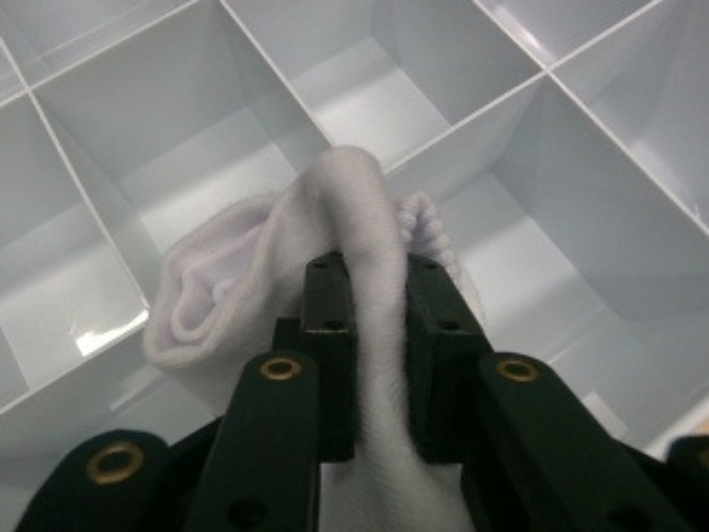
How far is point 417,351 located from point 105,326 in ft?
0.772

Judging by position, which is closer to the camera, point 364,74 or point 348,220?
point 348,220

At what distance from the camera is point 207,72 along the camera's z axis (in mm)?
265

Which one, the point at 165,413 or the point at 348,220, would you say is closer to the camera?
the point at 348,220

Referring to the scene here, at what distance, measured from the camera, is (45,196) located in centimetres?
26.5

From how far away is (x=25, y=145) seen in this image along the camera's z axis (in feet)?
0.765

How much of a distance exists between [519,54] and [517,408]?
236 millimetres

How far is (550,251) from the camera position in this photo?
290 mm

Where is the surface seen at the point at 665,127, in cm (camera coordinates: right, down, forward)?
(18.7, -8.3, 30.0)

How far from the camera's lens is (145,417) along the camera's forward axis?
9.54 inches

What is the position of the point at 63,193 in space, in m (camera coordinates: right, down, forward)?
(-0.172, -0.042, 0.271)

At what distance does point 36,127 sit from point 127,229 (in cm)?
6.6

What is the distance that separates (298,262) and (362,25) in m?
0.257

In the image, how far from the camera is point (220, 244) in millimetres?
159

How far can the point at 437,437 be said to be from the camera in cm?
8.1

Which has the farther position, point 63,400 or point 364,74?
point 364,74

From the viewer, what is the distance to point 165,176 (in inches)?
11.20
